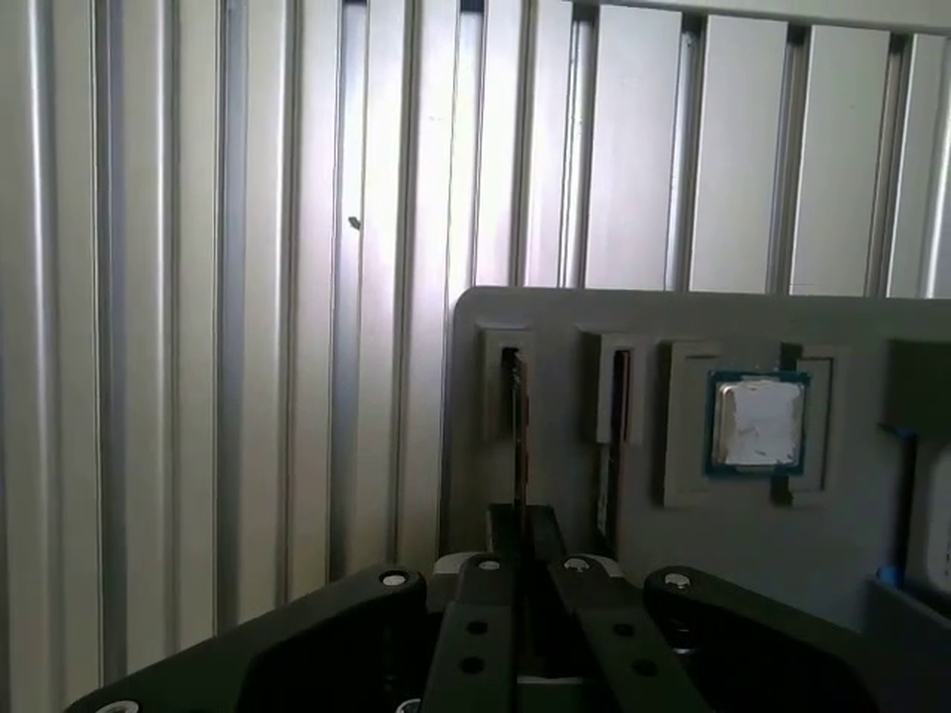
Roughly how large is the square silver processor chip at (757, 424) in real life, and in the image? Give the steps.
Real size ≈ 3.1 cm
Edge pixels: (756, 468), (760, 377)
Size in pixels = √((760 − 756)² + (468 − 377)²) = 91 px
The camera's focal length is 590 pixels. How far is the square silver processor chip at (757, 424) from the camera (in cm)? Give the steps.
Distance from the camera = focal length × real size / size in pixels = 590 × 3.1 / 91 = 20.1 cm
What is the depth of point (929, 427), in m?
0.196
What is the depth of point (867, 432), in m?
0.214
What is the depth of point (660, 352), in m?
0.202
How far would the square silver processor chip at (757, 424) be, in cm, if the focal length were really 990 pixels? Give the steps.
Distance from the camera = focal length × real size / size in pixels = 990 × 3.1 / 91 = 33.7 cm
